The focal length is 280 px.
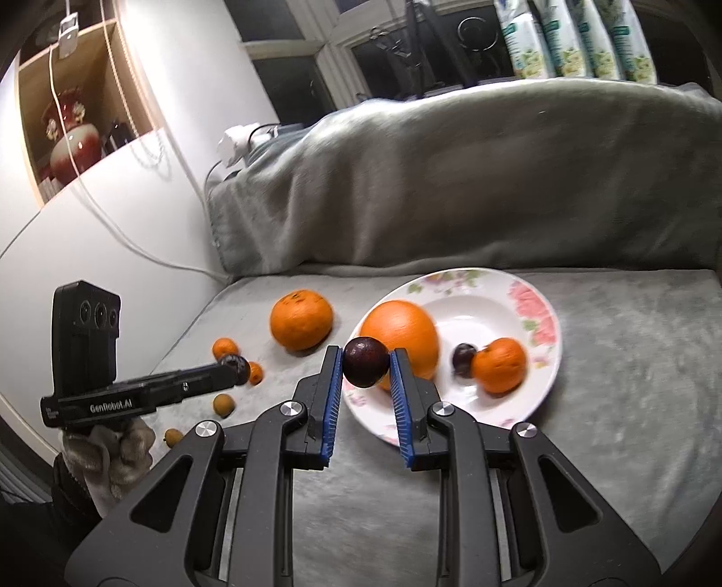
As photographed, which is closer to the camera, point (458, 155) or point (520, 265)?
point (458, 155)

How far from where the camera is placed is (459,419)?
73 millimetres

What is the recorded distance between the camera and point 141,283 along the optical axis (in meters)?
0.403

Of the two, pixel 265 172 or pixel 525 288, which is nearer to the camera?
pixel 525 288

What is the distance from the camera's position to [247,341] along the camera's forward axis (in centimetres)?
36.7

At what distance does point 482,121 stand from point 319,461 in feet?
0.884

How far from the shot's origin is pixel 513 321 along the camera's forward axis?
0.209 metres

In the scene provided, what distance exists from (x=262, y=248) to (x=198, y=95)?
1.370 feet

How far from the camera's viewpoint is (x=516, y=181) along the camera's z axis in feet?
0.731

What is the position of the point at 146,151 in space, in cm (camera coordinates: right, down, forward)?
(-43.1, -26.5, 37.9)

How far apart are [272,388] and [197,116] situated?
1.915ft

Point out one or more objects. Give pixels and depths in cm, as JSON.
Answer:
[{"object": "blanket-covered backrest", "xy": [451, 181], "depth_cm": 25.2}, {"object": "mandarin", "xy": [500, 365], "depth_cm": 16.1}]

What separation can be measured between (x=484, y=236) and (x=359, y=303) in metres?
0.167

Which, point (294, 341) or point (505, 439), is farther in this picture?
point (294, 341)

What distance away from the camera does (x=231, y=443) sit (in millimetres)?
66

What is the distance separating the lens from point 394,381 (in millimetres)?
106

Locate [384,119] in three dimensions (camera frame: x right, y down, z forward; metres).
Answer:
(0.022, -0.168, 0.247)

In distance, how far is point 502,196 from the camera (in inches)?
9.44
